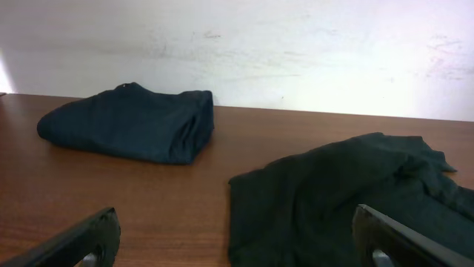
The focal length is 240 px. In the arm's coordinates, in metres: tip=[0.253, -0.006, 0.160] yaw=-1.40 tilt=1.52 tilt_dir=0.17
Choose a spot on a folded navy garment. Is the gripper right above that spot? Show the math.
Folded navy garment: at (133, 122)
Where the gripper would land: below the image
Error right in the image ≈ -0.176 m
Error up in the image ≈ 0.313 m
Image right, in the arm's axes = (cos(yaw), sin(yaw)) = (cos(-1.40), sin(-1.40)) = (0.170, -0.985)
Image up, in the arm's axes = (-sin(yaw), cos(yaw)) = (0.985, 0.170)
Move = error right × image right + error up × image up = -0.176 × (0.170, -0.985) + 0.313 × (0.985, 0.170) = (0.278, 0.227) m
Target = tip + move = (0.253, -0.006) + (0.278, 0.227) = (0.531, 0.221) m
Distance to move = √(0.278² + 0.227²) = 0.359 m
Lined up (within 0.02 m)? 0.359 ≥ 0.02, so no
